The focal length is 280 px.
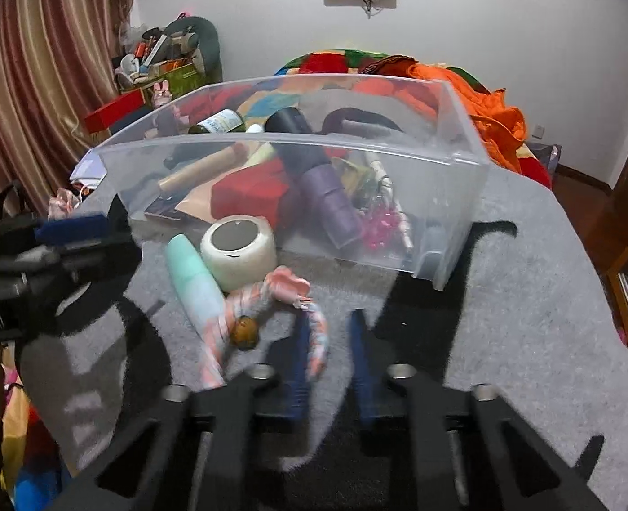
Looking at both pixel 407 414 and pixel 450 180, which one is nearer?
pixel 407 414

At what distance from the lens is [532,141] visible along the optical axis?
1.333 metres

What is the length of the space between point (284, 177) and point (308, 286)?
5.3 centimetres

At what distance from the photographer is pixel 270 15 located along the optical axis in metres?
1.240

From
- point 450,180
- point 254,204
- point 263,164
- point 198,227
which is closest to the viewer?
point 450,180

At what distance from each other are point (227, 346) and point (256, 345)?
14mm

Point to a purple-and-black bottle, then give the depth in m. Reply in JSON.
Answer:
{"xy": [327, 190], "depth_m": 0.121}

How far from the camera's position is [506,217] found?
0.529 ft

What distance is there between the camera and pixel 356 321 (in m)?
0.108

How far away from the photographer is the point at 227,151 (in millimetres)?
121

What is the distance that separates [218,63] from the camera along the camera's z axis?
4.888 feet

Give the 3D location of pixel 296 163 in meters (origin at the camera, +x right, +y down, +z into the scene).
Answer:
(-0.008, -0.039, 0.115)

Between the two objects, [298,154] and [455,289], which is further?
[455,289]

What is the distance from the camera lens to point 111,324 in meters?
0.129

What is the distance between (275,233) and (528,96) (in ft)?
6.346

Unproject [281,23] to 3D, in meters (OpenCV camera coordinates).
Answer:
(-0.219, -1.440, 1.273)

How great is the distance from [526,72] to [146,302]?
1982mm

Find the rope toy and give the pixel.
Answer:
(259,298)

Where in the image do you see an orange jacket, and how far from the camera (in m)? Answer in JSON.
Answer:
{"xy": [488, 100], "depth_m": 0.483}

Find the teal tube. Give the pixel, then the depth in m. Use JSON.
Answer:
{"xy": [196, 284], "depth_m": 0.125}

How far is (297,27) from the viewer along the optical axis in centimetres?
128.0
